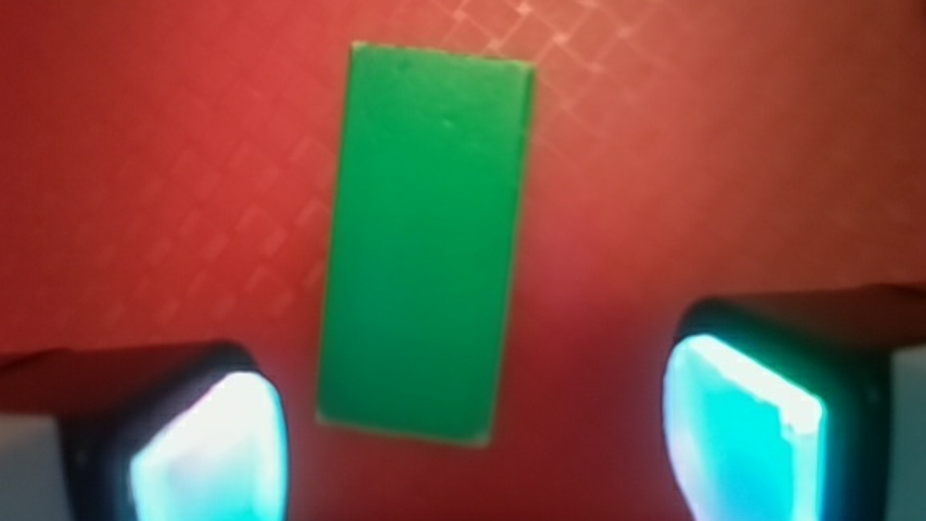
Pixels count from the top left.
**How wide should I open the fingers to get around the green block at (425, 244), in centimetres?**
2.9

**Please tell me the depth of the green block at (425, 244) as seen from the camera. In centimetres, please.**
8.4

